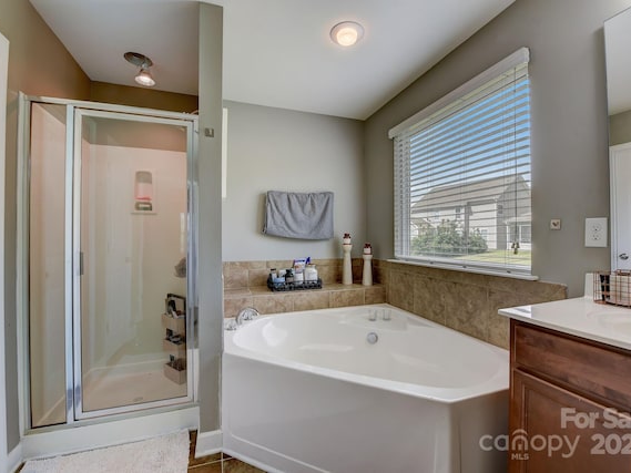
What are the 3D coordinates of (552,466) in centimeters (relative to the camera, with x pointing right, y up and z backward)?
(75, -73, -89)

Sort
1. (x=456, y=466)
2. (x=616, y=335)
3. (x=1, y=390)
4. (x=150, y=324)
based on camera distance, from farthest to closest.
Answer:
(x=150, y=324) → (x=1, y=390) → (x=456, y=466) → (x=616, y=335)

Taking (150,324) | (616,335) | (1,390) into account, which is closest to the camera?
(616,335)

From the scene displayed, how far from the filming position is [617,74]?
1.09 meters

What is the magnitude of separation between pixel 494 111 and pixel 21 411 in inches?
122

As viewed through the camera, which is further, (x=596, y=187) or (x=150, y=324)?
(x=150, y=324)

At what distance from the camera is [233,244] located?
2579 mm

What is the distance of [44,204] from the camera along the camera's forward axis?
1.71 meters

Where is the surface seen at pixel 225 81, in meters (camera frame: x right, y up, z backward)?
(-0.71, 1.24, -2.27)

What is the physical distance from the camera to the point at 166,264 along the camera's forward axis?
2.18m

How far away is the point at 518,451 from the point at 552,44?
174 cm

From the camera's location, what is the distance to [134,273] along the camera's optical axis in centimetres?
225

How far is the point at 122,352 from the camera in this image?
2149mm

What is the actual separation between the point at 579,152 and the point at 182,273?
7.62 feet

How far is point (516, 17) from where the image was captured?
146cm

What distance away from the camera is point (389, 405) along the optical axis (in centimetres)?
116

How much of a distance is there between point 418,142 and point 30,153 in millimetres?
2521

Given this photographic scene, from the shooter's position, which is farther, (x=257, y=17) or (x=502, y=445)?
(x=257, y=17)

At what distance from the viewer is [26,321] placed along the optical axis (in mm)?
1574

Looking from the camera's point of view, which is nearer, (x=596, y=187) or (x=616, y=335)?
(x=616, y=335)

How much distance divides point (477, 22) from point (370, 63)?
66 centimetres

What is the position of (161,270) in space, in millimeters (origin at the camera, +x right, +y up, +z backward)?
(-1186, -265, -2209)

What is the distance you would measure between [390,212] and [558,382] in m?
1.83
